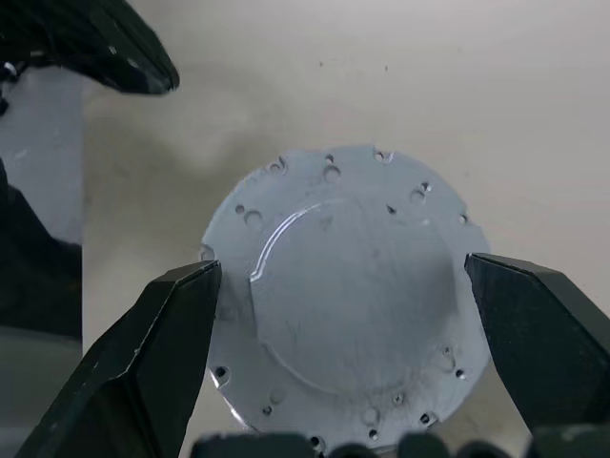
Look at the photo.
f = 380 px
Q: what is distance between the spot at [288, 236] and the spot at [443, 247]
A. 4cm B. 7cm
A: A
Q: So how far is the spot at [435, 356] from the spot at [265, 217]?
A. 19cm B. 6cm C. 10cm
A: B
Q: For the log: distance between the spot at [432, 317] and the spot at [375, 163]?
A. 2cm B. 10cm C. 1cm D. 4cm
A: D
Q: I need to know: is the spot at [288, 236] over 5cm from the camera?
A. No B. Yes
A: B
Q: does the camera sit more than 4cm from the spot at [443, 247]
A. No B. Yes
A: B
